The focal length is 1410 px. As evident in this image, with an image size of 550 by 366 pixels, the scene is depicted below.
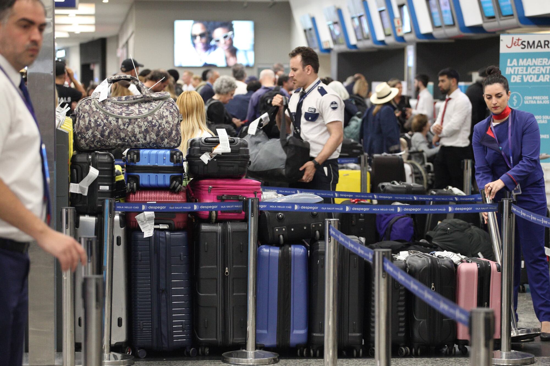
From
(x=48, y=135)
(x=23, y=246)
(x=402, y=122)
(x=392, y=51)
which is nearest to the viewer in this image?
(x=23, y=246)

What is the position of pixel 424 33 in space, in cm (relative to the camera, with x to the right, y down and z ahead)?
(272, -273, 2561)

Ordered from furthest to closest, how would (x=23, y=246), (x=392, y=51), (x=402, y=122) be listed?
(x=392, y=51), (x=402, y=122), (x=23, y=246)

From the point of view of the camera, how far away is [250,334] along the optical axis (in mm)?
7895

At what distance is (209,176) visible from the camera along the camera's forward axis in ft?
27.6

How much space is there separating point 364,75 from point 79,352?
1187 inches

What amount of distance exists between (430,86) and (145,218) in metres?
20.1

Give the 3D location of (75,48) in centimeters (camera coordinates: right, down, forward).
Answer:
(-1104, -748, 7812)

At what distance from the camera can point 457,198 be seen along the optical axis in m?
9.70

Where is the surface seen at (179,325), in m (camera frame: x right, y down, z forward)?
(-0.54, 0.82, 8.08)

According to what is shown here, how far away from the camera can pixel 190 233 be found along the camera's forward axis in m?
8.55

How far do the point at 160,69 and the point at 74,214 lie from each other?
9933 mm

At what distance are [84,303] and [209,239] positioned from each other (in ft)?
10.7

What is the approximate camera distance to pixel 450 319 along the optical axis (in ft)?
26.9

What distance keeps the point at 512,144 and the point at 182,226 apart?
7.37 ft

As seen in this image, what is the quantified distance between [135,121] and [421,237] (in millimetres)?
5257

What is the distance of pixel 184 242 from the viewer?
26.5 feet

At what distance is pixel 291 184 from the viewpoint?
10.7m

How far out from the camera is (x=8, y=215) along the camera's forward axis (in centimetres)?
400

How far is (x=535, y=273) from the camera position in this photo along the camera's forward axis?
901 cm

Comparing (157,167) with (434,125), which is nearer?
(157,167)

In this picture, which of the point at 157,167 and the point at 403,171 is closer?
the point at 157,167

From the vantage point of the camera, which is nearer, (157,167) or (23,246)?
(23,246)
